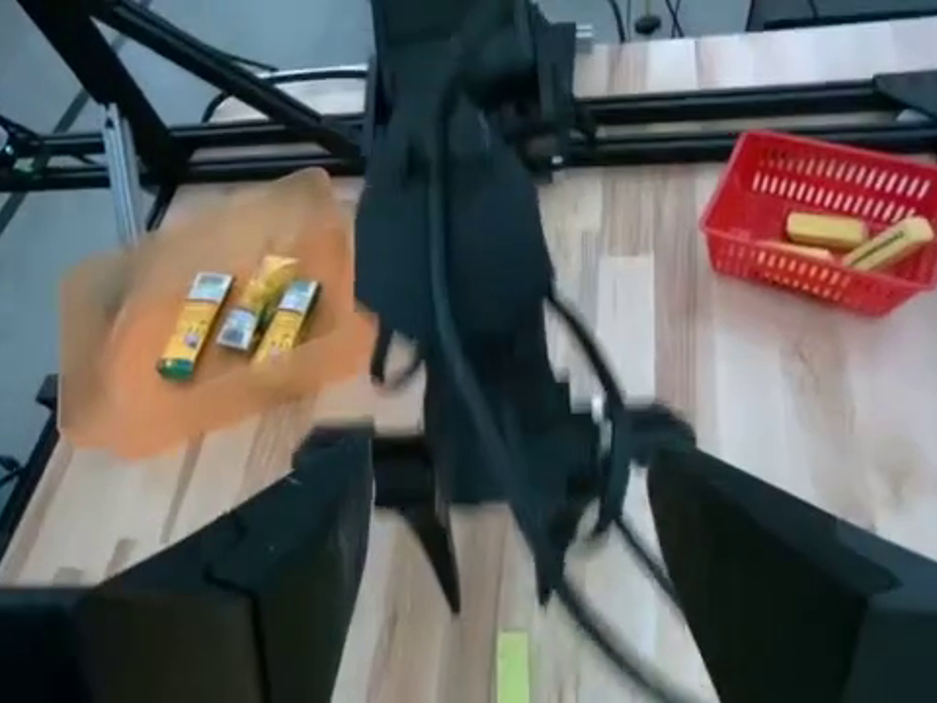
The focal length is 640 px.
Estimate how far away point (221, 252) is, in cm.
60.0
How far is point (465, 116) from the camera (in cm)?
19.5
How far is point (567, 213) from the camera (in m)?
0.578
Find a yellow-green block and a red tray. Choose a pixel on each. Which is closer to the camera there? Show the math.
Yellow-green block: pixel (514, 641), depth ≈ 40.2 cm
Red tray: pixel (791, 174), depth ≈ 51.6 cm
Compare the depths: 40.2 < 51.6
Closer: yellow-green block
